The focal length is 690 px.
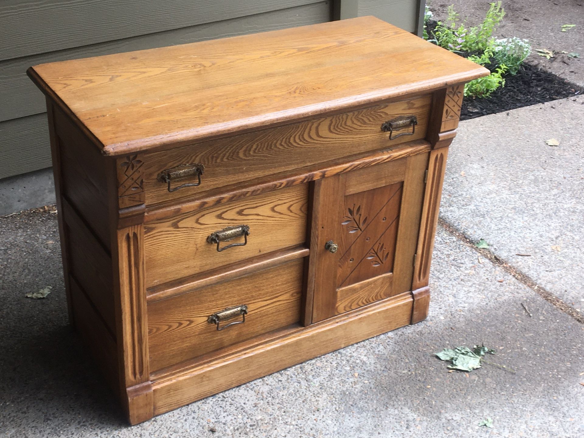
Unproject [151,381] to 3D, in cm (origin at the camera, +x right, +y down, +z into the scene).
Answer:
(-45, 53, 223)

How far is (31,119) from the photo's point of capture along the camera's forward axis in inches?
126

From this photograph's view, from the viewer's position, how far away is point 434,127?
2.36m

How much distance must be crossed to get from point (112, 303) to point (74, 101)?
0.62m

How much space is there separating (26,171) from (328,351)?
1.74m

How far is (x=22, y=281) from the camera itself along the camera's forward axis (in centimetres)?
292

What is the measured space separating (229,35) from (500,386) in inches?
82.5

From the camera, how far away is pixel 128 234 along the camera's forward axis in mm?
1929

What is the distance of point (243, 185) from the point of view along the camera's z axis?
2090 mm

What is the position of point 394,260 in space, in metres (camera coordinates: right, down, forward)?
(0.39, 0.16, 2.59)

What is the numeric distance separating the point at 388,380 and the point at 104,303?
104 cm

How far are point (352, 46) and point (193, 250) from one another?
0.95m

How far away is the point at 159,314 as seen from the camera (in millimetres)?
2143

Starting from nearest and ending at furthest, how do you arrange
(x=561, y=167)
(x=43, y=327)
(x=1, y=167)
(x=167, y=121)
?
(x=167, y=121) < (x=43, y=327) < (x=1, y=167) < (x=561, y=167)

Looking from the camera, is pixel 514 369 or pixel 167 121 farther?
pixel 514 369

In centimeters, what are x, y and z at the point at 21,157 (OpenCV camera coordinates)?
(-129, -29, 327)

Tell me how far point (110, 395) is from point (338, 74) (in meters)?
1.33

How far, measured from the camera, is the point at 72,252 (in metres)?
2.45

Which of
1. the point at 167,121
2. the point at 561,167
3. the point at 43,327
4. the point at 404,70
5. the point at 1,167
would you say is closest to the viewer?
the point at 167,121

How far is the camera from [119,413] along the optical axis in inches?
90.5

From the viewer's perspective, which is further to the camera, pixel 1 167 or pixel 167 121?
pixel 1 167

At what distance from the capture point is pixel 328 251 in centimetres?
238

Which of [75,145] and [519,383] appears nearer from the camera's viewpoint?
[75,145]
